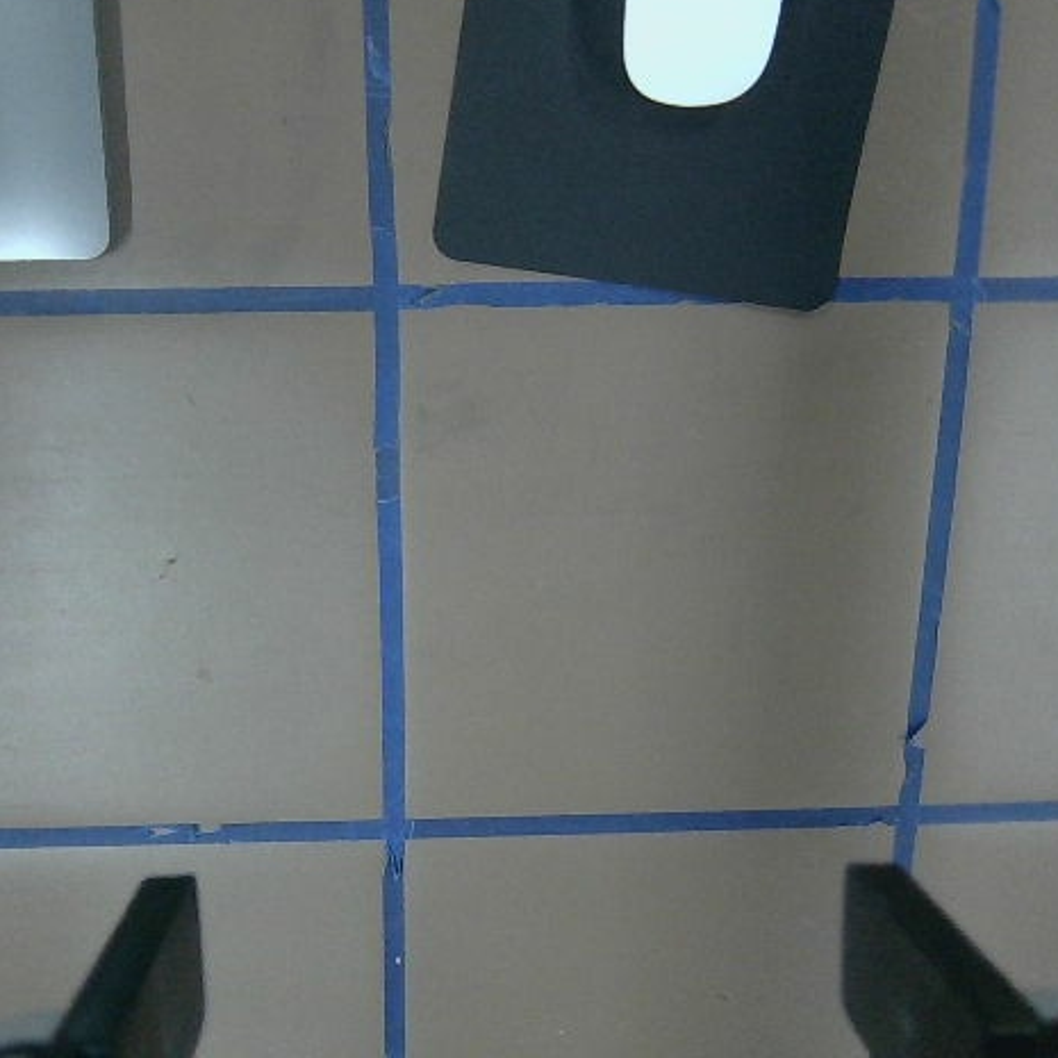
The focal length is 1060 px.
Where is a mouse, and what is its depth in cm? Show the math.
Location: (701, 35)
Endpoints: (622, 36), (774, 36)
Apparent size = 774 − 622 = 152 px
Real size ≈ 5.7 cm
Depth = focal length × real size / apparent size = 1060 × 5.7 / 152 = 39.8 cm
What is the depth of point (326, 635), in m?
0.47
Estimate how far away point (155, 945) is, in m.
0.12
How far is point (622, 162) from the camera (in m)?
0.42
